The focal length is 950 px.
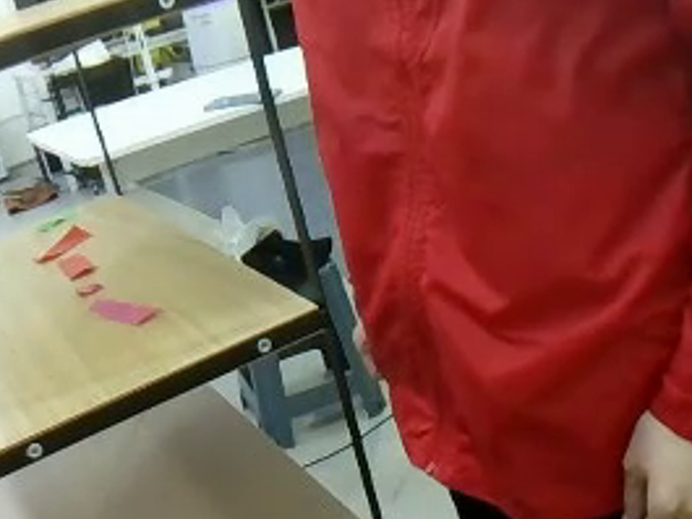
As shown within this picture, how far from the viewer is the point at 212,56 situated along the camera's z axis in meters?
5.569

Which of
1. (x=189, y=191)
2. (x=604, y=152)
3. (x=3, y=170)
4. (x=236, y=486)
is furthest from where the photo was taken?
(x=3, y=170)

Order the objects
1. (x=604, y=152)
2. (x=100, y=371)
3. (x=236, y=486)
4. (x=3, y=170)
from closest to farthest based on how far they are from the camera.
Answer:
(x=100, y=371), (x=604, y=152), (x=236, y=486), (x=3, y=170)

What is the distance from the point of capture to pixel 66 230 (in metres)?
0.753

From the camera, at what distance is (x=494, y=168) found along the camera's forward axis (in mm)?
551

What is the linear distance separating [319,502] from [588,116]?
301mm

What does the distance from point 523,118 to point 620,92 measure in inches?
2.27

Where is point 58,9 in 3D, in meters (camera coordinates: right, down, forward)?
(-0.133, -0.121, 0.419)

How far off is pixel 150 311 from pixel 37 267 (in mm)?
178

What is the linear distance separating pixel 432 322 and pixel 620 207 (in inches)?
6.68

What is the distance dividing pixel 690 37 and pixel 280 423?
78.11 inches

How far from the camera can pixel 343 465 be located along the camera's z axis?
221.4 cm

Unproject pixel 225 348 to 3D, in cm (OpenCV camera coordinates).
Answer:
(-6.1, 4.5, 47.2)

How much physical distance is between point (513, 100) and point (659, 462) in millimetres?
229

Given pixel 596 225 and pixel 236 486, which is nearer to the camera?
pixel 596 225

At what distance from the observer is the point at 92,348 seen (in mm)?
512

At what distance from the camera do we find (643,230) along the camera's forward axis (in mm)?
531

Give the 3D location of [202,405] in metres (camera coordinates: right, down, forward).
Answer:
(-0.119, 0.120, 0.762)

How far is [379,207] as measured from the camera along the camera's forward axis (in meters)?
0.676

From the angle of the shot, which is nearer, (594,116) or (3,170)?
(594,116)

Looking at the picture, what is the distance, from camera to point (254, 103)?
6.557 ft

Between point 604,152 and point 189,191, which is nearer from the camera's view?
point 604,152

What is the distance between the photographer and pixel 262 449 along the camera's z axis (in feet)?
2.230
